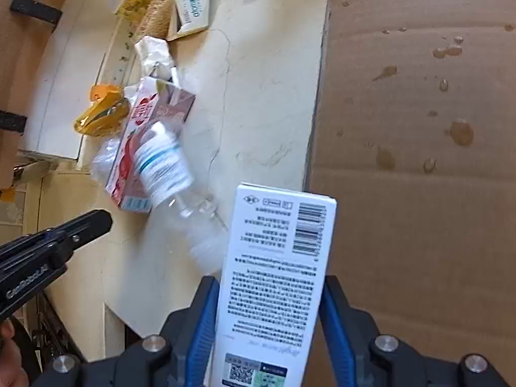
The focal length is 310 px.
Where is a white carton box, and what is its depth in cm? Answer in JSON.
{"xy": [274, 271], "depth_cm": 10.0}
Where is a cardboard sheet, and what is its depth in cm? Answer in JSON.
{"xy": [446, 134], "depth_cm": 14.5}
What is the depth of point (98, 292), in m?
0.40
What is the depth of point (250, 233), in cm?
10.4
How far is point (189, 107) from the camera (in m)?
0.29
